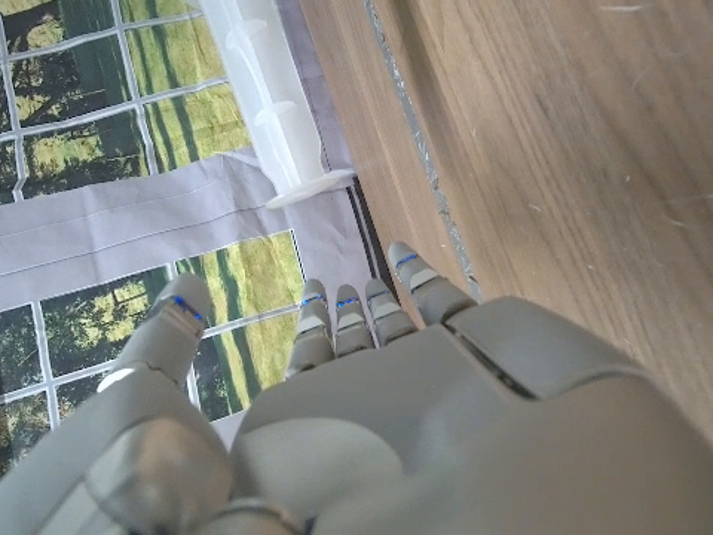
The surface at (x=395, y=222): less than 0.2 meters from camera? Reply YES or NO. NO
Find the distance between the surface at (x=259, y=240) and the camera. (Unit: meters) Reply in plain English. In camera coordinates, the surface at (x=259, y=240) has a depth of 0.525 meters.
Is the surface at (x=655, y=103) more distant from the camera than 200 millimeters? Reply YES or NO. NO
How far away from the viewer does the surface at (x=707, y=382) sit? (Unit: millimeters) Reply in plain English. The estimated depth of the surface at (x=707, y=382) from the camera is 134 millimeters.
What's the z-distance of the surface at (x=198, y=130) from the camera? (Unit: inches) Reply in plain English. The surface at (x=198, y=130) lies at roughly 21.8 inches from the camera.
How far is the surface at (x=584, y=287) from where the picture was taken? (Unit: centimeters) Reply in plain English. The surface at (x=584, y=287) sits 17.7 centimeters from the camera.
